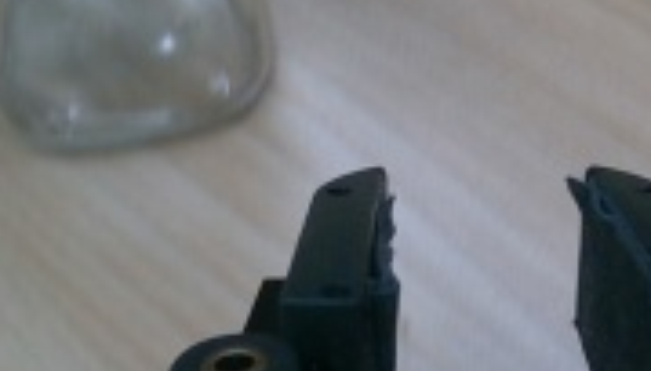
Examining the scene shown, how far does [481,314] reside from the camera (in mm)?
173

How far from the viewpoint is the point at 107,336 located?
0.579 feet

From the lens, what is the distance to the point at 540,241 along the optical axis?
0.598 feet

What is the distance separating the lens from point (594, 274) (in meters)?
0.09

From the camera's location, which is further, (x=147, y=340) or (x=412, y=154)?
(x=412, y=154)

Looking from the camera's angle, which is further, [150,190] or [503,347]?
[150,190]

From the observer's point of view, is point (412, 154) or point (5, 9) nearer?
point (412, 154)

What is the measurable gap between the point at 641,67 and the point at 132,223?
14.0 centimetres

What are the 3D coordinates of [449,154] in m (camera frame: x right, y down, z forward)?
(0.032, -0.008, 0.198)

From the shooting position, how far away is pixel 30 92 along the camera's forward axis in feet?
0.70

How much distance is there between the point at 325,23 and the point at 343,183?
130 millimetres

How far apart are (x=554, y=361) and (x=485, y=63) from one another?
86mm

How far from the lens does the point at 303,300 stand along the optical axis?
0.245 feet

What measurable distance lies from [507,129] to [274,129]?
0.06 m

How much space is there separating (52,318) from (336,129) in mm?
79

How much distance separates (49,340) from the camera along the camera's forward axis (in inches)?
6.96

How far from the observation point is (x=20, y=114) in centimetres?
21.1

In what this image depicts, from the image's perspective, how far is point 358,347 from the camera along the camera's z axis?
0.244 feet

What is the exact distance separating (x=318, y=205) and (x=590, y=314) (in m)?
0.04

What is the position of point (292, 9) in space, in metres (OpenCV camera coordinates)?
(-0.009, -0.051, 0.229)

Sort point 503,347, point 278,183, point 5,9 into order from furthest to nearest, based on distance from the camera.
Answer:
point 5,9 > point 278,183 > point 503,347

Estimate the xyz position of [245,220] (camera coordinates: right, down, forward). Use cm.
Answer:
(-1.8, 0.8, 19.1)

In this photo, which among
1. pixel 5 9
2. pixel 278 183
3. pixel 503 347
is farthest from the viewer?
pixel 5 9
